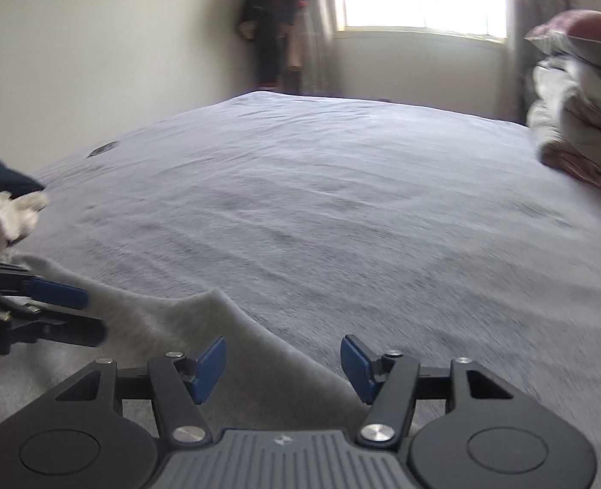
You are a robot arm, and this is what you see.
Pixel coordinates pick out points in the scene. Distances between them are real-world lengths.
The distance from point (368, 313) to point (56, 124) is 75.6 inches.
The camera sees point (249, 227) at a depth of 14.4 inches.
The range from the camera to point (255, 196) is 17.4 inches.
The distance between the lens and point (368, 313) is 9.4 inches.
Point (57, 157) sits 54.6 inches from the camera.
The straight-line distance between point (57, 157) and point (249, 227) is 68.1 inches.
